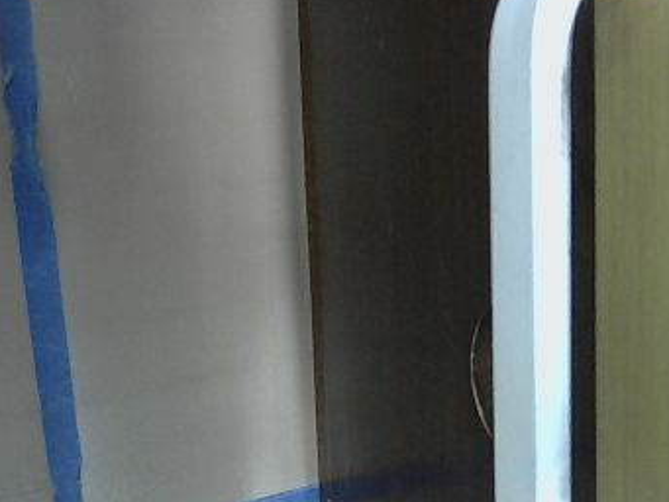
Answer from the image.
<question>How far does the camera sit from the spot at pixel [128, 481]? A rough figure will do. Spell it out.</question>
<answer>Twenty-eight centimetres</answer>
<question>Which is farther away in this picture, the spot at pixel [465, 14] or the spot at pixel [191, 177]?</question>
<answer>The spot at pixel [191, 177]</answer>
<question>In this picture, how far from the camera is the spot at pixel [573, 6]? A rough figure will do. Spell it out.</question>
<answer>Fifteen centimetres</answer>
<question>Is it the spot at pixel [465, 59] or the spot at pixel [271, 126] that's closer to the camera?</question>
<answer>The spot at pixel [465, 59]</answer>
